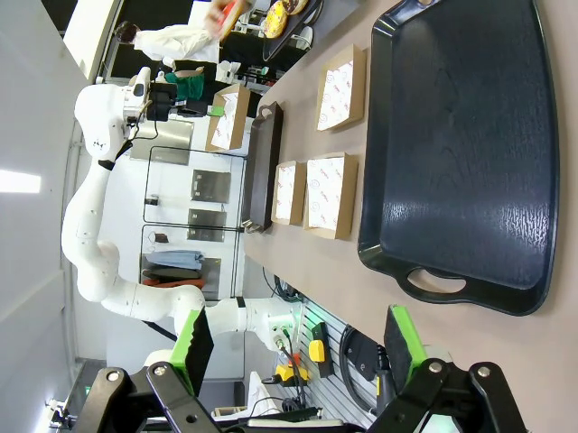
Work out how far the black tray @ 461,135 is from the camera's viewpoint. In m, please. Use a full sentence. From the lens, the black tray @ 461,135 is about 0.32 m away.
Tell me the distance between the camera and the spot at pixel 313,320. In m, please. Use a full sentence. From the lens, the spot at pixel 313,320 is about 0.91 m away.
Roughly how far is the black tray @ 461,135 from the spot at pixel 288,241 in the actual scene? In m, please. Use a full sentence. The black tray @ 461,135 and the spot at pixel 288,241 are 0.52 m apart.
